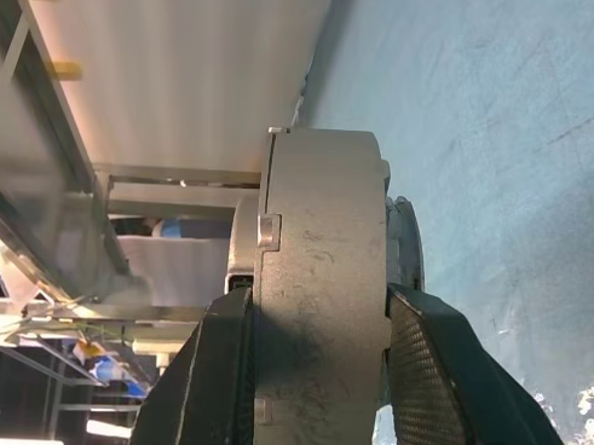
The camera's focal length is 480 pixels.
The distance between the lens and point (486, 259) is 25.6 centimeters.
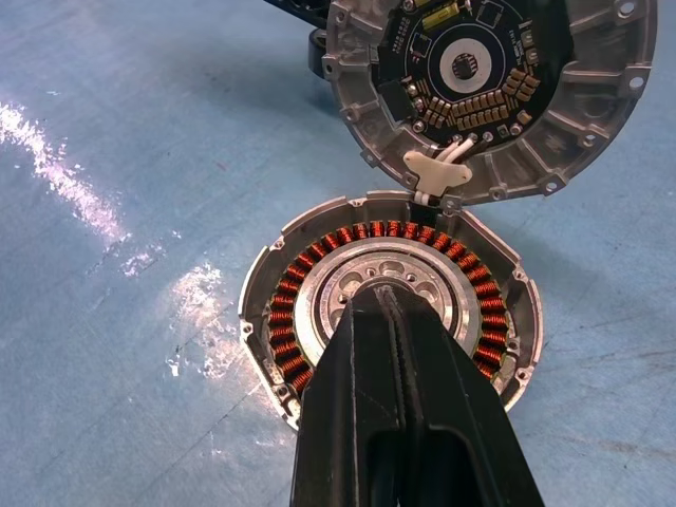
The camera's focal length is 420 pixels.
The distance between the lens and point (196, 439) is 15.4 centimeters.
